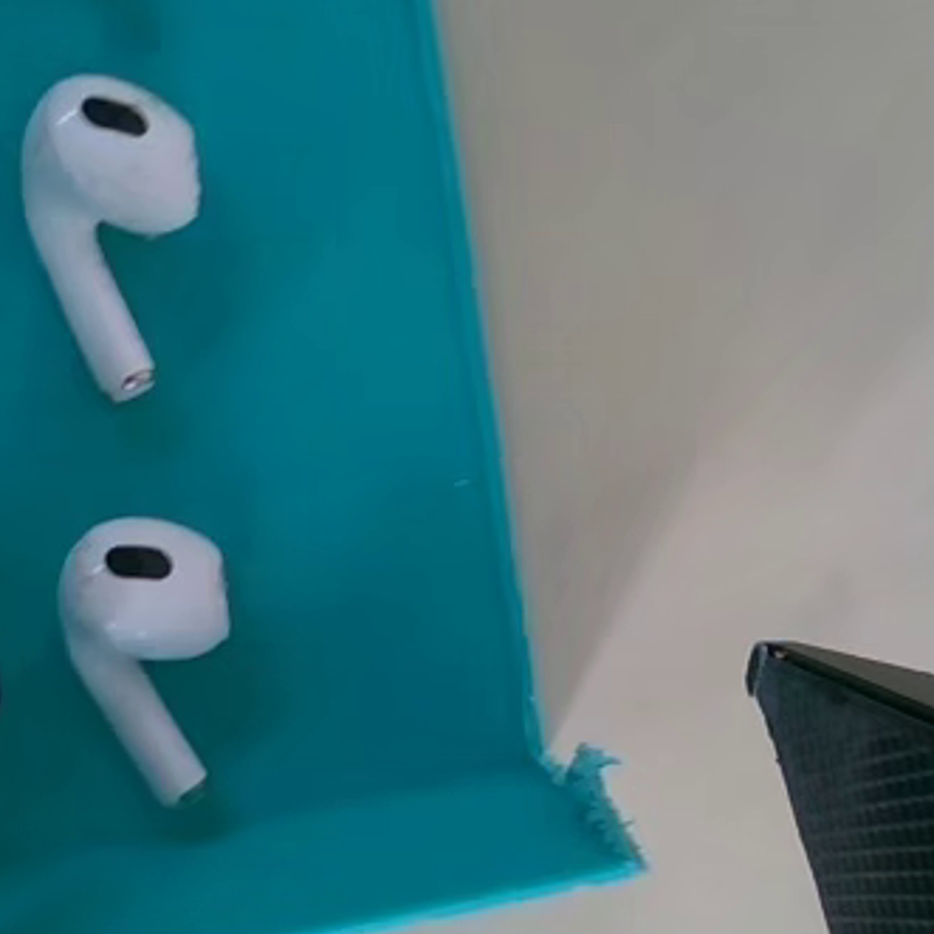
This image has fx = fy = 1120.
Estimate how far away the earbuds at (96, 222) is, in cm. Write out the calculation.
Physical size ≈ 2.6 cm
Edge pixels: (68, 322), (136, 86)
Size in the image = sqrt((136 - 68)^2 + (322 - 86)^2) = 246 px
Distance from the camera = focal length * physical size / size in the image = 1120 * 2.6 / 246 = 11.8 cm
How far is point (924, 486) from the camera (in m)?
0.152
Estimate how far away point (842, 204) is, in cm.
14.9
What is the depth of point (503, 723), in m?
0.140
